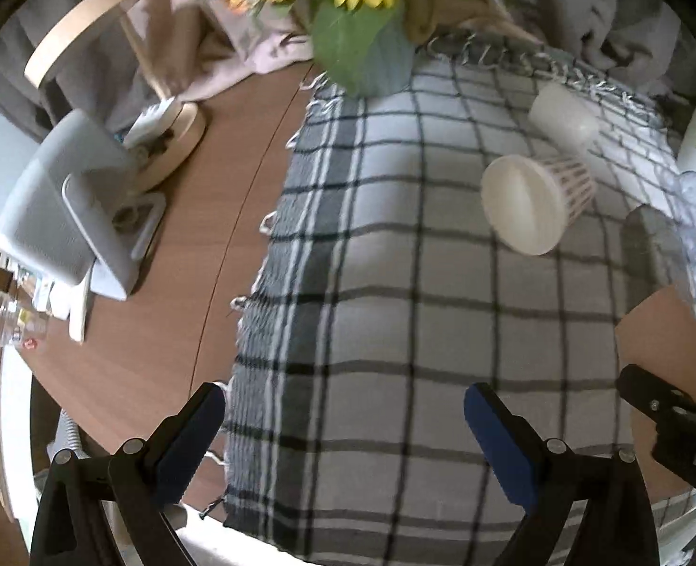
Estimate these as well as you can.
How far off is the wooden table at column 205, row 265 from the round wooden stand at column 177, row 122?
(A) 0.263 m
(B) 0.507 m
A

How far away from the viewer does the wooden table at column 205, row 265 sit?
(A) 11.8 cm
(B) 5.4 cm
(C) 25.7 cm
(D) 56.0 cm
C

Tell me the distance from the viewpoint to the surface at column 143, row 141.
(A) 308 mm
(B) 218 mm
A

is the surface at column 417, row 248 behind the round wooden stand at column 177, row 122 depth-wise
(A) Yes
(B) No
B

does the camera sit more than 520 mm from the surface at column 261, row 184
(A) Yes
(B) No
B

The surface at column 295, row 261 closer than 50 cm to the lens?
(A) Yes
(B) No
A

